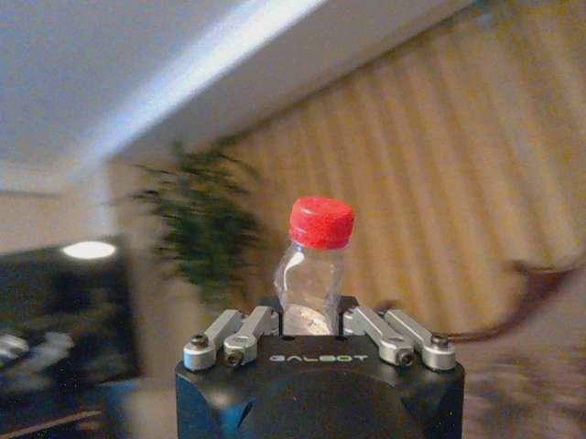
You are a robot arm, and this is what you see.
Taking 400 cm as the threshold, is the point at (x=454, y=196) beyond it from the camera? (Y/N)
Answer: N
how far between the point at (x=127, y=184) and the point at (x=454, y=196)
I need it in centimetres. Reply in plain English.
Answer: The direct distance between the point at (x=127, y=184) and the point at (x=454, y=196) works out to 201.4 cm.
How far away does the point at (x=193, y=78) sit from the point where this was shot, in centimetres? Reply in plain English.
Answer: Measured from the camera, the point at (x=193, y=78) is 178.8 cm away.
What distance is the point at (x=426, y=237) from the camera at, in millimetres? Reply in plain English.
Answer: In this image, the depth of the point at (x=426, y=237) is roughly 1836 mm.
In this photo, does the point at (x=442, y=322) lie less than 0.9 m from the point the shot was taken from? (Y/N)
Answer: N
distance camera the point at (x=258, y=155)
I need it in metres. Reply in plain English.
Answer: The camera sees the point at (x=258, y=155) at a depth of 2.473 m.
